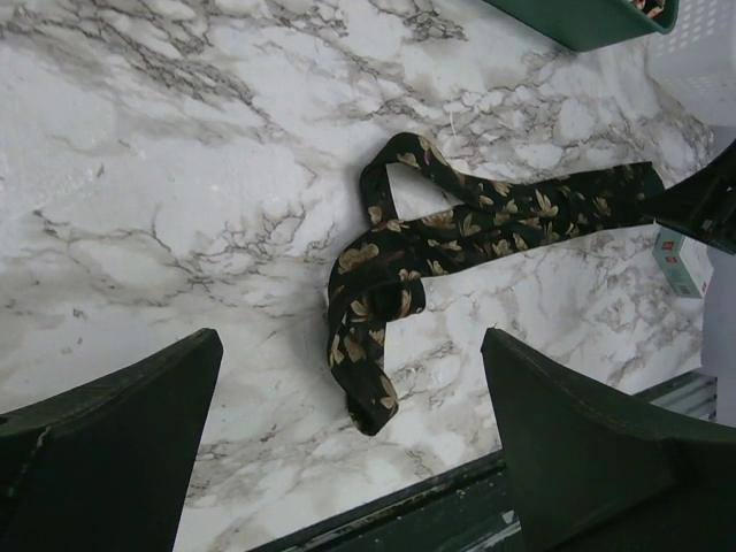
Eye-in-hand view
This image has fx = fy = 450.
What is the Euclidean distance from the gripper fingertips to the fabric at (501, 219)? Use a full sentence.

The Euclidean distance from the gripper fingertips to the fabric at (501, 219) is 29.8 centimetres.

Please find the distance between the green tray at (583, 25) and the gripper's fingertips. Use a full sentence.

The Euclidean distance from the gripper fingertips to the green tray at (583, 25) is 41.6 centimetres.

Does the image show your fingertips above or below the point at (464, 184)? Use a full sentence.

The fingertips appear below the point at (464, 184) in the image.

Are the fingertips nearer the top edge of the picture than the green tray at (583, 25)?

No.

